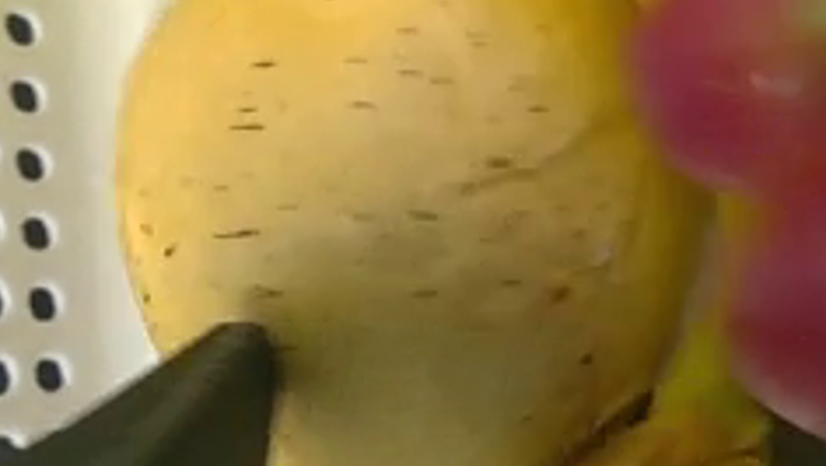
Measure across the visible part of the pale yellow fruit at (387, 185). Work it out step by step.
True span: about 6.2 cm
Endpoints: (178, 0), (629, 399)
Span in the image = sqrt((629 - 178)^2 + (399 - 0)^2) = 602 px
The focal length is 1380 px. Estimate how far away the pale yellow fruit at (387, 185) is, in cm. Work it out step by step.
Distance from the camera = focal length * true span / span in the image = 1380 * 6.2 / 602 = 14.2 cm
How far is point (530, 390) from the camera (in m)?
0.134
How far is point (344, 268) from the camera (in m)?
0.136
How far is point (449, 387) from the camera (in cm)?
13.5
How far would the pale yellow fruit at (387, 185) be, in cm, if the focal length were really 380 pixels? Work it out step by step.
Distance from the camera = focal length * true span / span in the image = 380 * 6.2 / 602 = 3.9 cm
